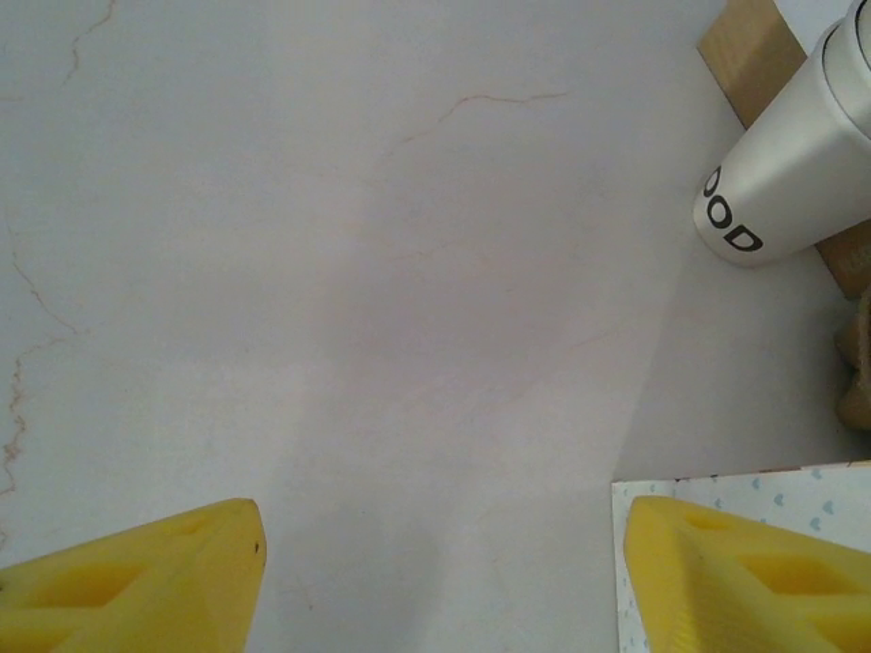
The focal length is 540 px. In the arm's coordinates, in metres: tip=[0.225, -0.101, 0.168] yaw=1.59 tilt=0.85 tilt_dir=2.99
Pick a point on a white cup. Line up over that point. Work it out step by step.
White cup: at (791, 187)
Where the gripper would land: (379, 534)
Gap right in the picture: about 0.186 m
Gap up in the picture: about 0.151 m
Picture right, in the arm's axes = (cos(yaw), sin(yaw)) = (cos(1.59), sin(1.59)) = (-0.019, 1.000)
Picture up, in the arm's axes = (-sin(yaw), cos(yaw)) = (-1.000, -0.019)
Move = gap right * picture right + gap up * picture up = 0.186 * (-0.019, 1.000) + 0.151 * (-1.000, -0.019) = (-0.155, 0.183) m
Target = tip + move = (0.225, -0.101) + (-0.155, 0.183) = (0.070, 0.082) m
Distance to move = sqrt((-0.155)^2 + 0.183^2) = 0.240 m
Already lined up (within 0.02 m)? 0.240 >= 0.02, so no
